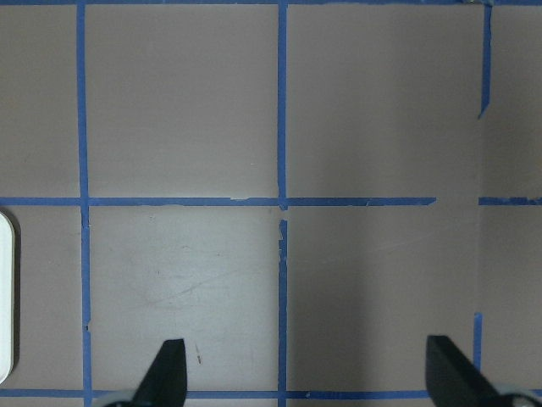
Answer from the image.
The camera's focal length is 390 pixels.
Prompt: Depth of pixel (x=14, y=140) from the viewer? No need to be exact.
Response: 47 cm

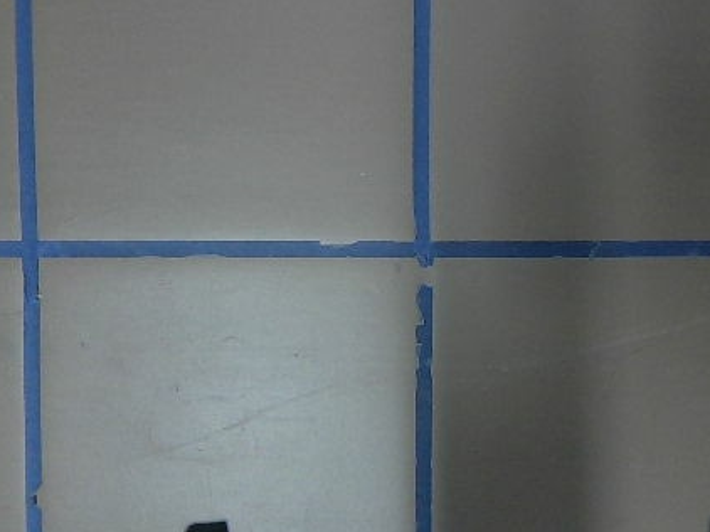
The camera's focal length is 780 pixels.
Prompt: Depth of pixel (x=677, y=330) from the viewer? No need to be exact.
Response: 47 cm

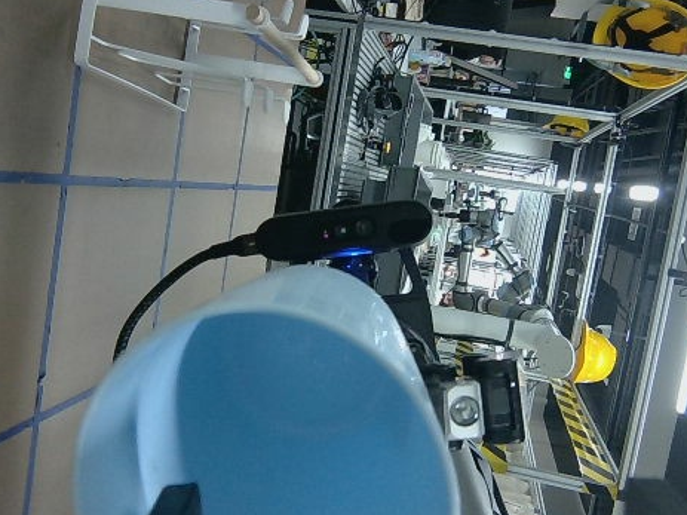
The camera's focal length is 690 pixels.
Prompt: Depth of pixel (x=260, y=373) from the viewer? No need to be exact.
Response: 20 cm

